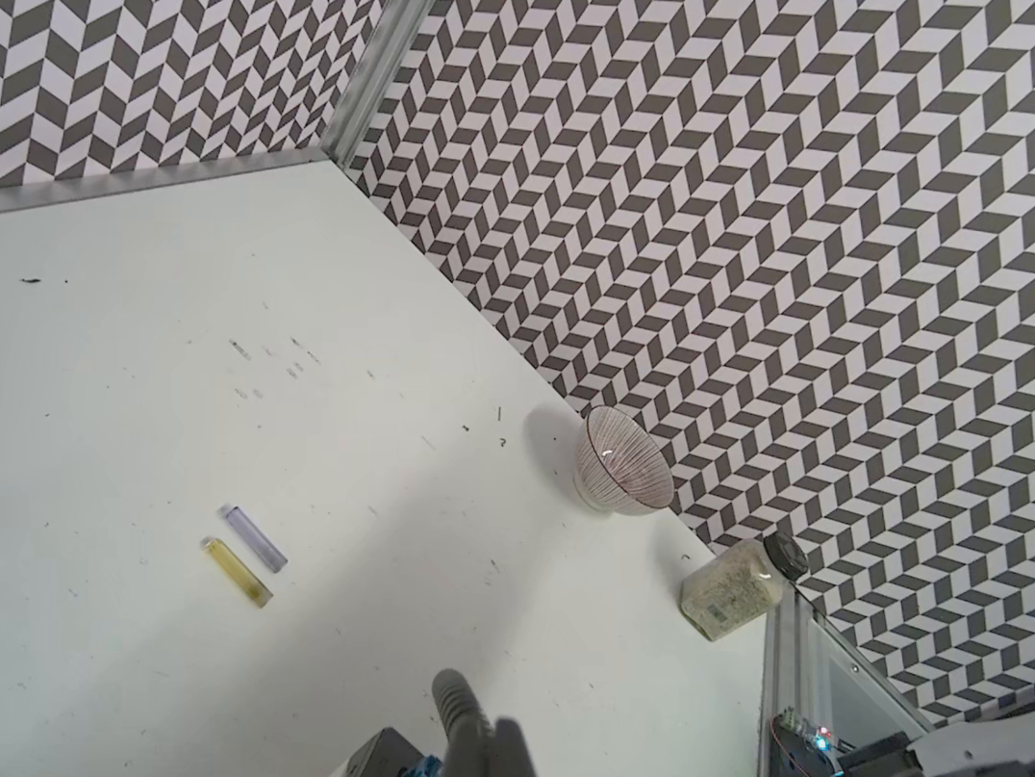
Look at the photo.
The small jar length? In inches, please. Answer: 4.7
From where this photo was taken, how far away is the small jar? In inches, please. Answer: 23.5
